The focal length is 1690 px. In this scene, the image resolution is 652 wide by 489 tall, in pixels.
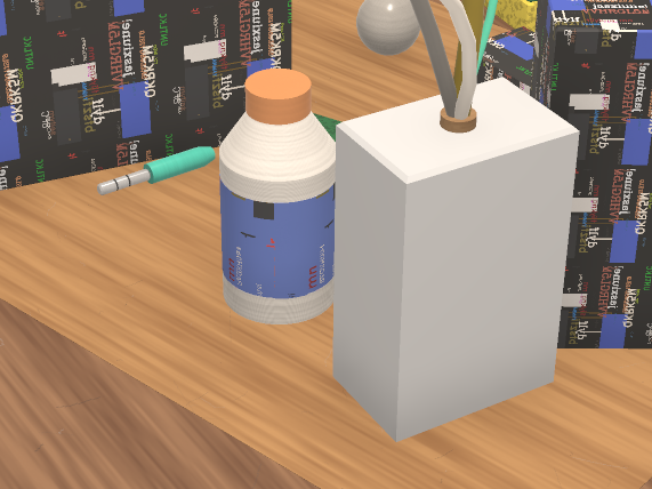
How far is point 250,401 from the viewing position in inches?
29.82

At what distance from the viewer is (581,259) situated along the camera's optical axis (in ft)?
2.505

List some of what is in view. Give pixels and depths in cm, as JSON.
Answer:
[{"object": "ball", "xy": [387, 23], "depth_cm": 101.6}, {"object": "plug", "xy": [161, 169], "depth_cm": 90.8}, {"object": "bottle", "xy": [278, 203], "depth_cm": 76.9}]

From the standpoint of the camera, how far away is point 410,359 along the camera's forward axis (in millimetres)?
710

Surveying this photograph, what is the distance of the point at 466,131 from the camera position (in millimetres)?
690

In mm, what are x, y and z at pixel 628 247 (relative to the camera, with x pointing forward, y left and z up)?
(760, -137, -1)

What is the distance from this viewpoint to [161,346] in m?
0.791

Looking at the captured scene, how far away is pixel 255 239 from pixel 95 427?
0.114 meters

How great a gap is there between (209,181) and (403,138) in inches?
9.82

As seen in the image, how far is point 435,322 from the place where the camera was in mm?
707

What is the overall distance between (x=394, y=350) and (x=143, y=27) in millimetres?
270

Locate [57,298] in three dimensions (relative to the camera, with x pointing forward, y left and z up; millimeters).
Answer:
(823, 130, -26)

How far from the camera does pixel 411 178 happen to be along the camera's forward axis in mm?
661

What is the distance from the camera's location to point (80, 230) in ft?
2.867
